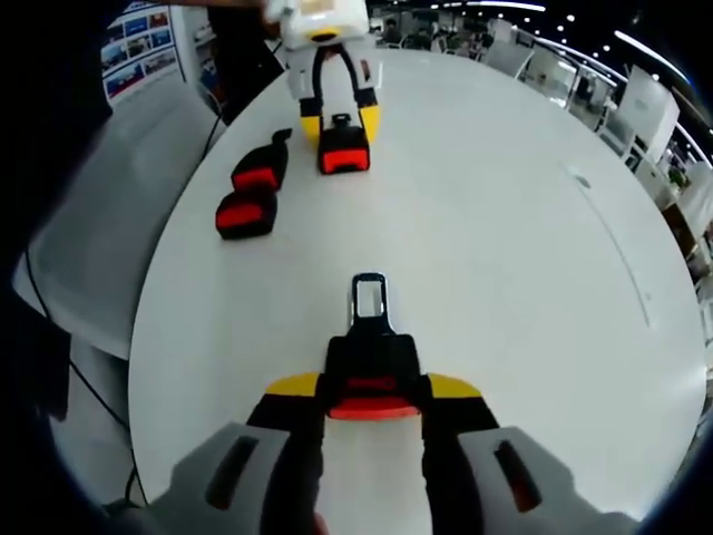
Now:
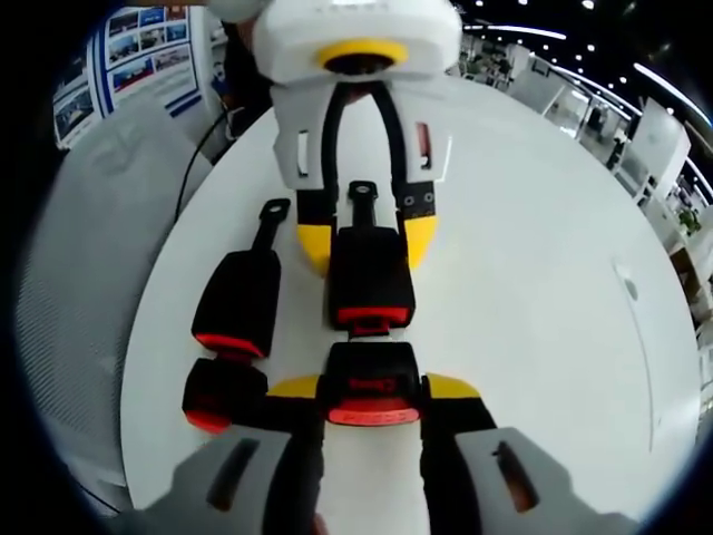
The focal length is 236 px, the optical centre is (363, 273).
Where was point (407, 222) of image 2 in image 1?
[361, 111]
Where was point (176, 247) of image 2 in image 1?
[207, 168]
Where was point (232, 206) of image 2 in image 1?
[249, 140]
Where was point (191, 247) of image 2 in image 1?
[220, 165]
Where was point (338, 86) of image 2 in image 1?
[319, 48]
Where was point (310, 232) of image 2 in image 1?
[308, 121]
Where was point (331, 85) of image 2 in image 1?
[315, 48]
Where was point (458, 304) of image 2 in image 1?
[406, 161]
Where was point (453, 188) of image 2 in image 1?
[408, 114]
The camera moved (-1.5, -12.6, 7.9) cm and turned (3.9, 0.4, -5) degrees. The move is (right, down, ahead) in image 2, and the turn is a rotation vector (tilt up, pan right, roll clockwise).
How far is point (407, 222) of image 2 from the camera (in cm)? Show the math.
In image 1: (361, 111)
Lens distortion: too large to triangulate
Depth ≈ 13.8 cm
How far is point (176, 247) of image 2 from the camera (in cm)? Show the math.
In image 1: (207, 168)
Lens distortion: too large to triangulate
Depth ≈ 19.4 cm
